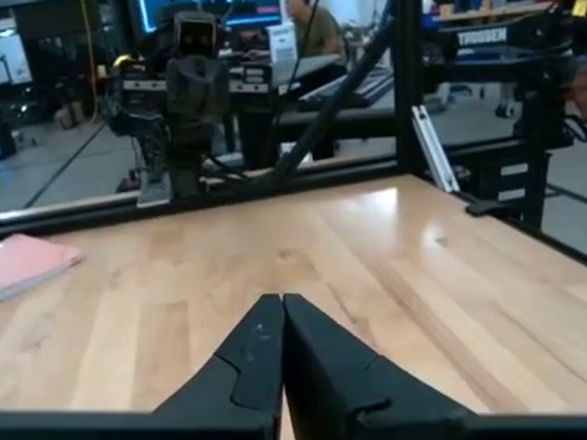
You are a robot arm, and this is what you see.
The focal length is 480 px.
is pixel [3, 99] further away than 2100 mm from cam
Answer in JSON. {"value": true}
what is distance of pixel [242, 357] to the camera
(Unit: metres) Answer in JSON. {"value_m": 0.072}
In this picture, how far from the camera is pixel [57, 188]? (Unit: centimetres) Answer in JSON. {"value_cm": 418.9}
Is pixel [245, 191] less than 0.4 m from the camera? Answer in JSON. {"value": false}
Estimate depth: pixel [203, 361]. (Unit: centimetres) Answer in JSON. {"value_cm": 38.2}
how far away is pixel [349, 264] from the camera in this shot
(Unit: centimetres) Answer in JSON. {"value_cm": 52.0}
